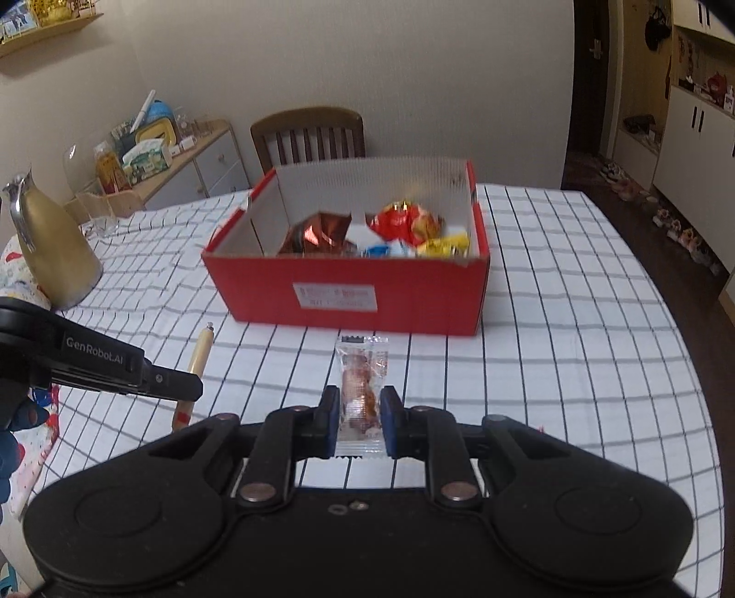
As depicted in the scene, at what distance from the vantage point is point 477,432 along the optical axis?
0.086 m

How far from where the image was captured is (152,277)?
50.2 centimetres

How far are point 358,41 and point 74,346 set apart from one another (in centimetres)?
117.1

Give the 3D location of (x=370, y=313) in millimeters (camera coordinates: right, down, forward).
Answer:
(10, -1, 335)

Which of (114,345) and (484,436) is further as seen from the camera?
(114,345)

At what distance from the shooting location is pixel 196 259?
506mm

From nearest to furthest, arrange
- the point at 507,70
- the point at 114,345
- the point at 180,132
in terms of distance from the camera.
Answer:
the point at 114,345, the point at 507,70, the point at 180,132

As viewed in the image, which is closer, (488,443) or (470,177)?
(488,443)

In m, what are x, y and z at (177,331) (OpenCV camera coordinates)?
(-0.239, 0.023, 0.402)

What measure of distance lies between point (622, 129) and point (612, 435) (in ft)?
9.686

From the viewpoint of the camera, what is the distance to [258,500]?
0.053 m

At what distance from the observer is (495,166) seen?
1.140 metres

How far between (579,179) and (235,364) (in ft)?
8.755

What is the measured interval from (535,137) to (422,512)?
1343 mm

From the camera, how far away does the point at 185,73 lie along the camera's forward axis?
3.048 feet

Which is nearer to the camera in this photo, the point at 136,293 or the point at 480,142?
the point at 136,293

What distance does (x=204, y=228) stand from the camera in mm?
576

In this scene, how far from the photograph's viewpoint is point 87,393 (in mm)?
347

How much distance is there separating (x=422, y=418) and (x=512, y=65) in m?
1.241

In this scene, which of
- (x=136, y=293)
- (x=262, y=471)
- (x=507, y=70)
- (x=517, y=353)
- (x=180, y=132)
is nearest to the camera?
(x=262, y=471)

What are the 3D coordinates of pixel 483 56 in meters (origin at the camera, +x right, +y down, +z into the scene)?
(0.404, -0.847, 0.838)

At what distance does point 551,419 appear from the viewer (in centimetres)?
26.4

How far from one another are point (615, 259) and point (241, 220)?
51.3 centimetres
